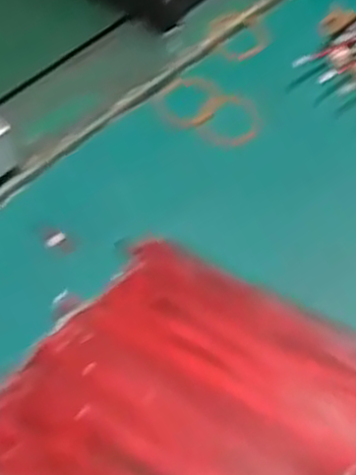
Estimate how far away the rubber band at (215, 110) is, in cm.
39.7
